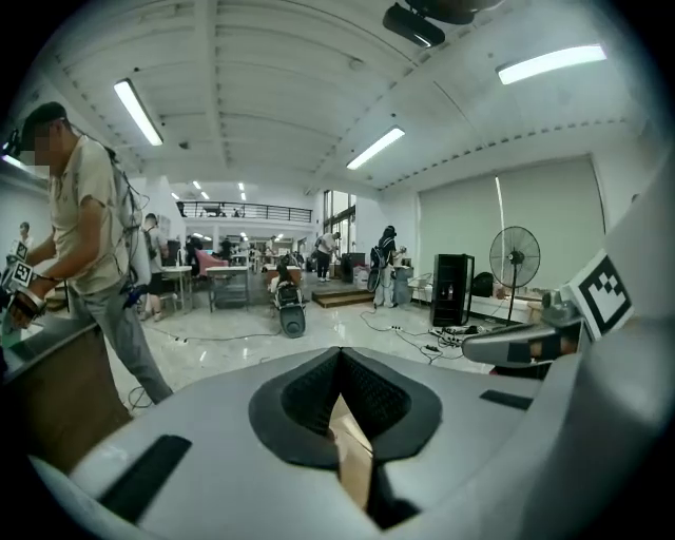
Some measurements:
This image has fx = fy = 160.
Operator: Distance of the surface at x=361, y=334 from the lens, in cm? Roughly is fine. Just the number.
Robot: 189
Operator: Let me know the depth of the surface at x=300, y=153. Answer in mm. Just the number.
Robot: 2446
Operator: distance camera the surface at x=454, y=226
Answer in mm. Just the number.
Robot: 2728
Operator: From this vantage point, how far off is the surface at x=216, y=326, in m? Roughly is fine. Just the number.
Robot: 1.77
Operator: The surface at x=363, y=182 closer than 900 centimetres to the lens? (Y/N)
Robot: Y.
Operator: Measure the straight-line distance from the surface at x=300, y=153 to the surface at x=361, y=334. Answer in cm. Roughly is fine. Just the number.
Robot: 311
